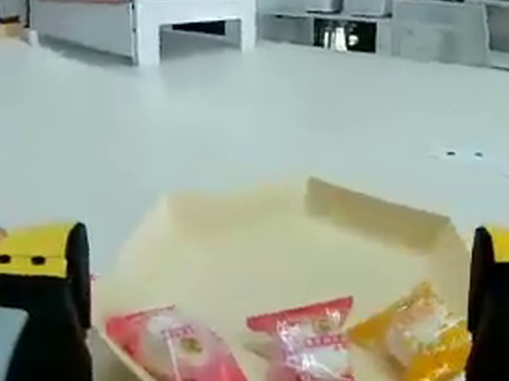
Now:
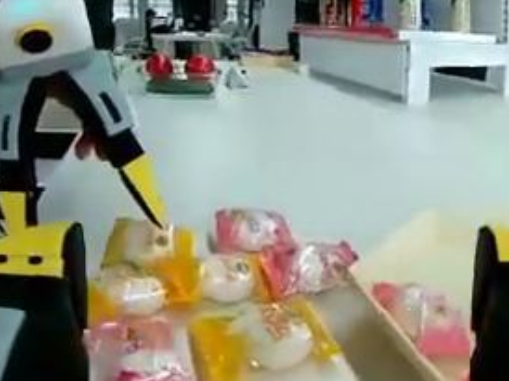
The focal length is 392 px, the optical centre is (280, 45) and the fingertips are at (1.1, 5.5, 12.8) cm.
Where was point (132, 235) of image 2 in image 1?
out of view
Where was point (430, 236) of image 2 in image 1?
[169, 238]
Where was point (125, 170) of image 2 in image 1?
out of view
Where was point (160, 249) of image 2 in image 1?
out of view
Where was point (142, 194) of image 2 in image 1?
out of view
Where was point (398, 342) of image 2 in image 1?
out of view
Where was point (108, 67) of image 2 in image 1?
out of view
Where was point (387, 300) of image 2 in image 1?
[129, 339]
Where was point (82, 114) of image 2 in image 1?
out of view
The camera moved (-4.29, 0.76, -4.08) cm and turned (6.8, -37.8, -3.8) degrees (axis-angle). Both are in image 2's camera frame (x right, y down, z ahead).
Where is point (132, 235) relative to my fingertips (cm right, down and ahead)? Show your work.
Same point in image 1: out of view, so can't triangulate
Depth by eye ≈ 23.0 cm
Right of the camera ≈ -10.0 cm
Down from the camera ≈ 12.9 cm
Offset = (right, down, depth) - fingertips = (-10.0, 12.9, 23.0) - (1.1, 5.5, 12.8) = (-11.1, 7.4, 10.2) cm
Between the fingers? no
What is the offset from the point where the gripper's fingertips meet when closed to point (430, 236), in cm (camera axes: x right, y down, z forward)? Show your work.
Same point in image 1: (169, 238)
Lens distortion: too large to triangulate
Depth by eye ≈ 24.5 cm
Right of the camera ≈ 10.9 cm
Down from the camera ≈ 13.9 cm
Offset = (right, down, depth) - fingertips = (10.9, 13.9, 24.5) - (1.1, 5.5, 12.8) = (9.8, 8.4, 11.7) cm
Between the fingers? no
